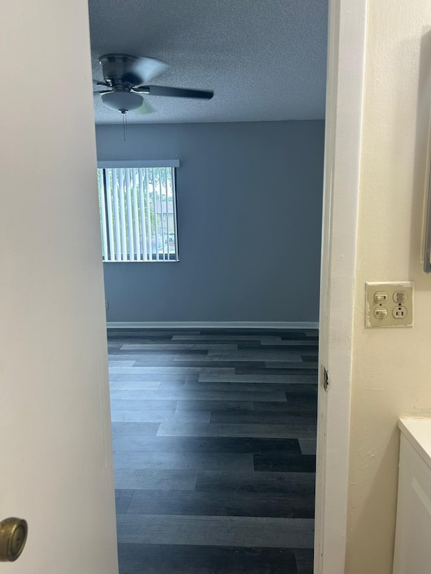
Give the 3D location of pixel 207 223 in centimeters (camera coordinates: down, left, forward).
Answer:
(-79, 11, 478)

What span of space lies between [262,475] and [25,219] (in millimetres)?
1922

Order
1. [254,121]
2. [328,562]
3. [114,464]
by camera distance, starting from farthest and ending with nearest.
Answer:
[254,121]
[114,464]
[328,562]

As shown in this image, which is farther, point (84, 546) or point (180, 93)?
point (180, 93)

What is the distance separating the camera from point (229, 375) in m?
3.46

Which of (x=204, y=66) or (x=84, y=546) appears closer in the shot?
(x=84, y=546)

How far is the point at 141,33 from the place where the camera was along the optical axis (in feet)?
8.12

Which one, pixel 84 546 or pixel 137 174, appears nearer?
pixel 84 546

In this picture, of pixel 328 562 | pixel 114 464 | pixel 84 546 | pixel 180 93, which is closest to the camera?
pixel 84 546

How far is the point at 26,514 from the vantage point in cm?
60

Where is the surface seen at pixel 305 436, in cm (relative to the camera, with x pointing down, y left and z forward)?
(95, -57, 243)

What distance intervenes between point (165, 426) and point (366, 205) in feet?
6.93

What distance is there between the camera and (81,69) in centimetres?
84

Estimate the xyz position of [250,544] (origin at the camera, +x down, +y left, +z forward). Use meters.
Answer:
(1.10, -0.15, 1.63)

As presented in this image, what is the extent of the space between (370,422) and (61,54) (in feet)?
3.72

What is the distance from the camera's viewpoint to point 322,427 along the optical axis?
1.07 meters

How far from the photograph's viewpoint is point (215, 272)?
16.0 ft

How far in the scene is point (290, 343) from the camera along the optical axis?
14.2 ft

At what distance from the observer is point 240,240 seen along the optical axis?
15.7ft

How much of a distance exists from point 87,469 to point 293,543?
1188 millimetres

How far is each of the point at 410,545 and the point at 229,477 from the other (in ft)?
3.96

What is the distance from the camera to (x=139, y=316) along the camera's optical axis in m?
5.04

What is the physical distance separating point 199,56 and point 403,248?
249 cm
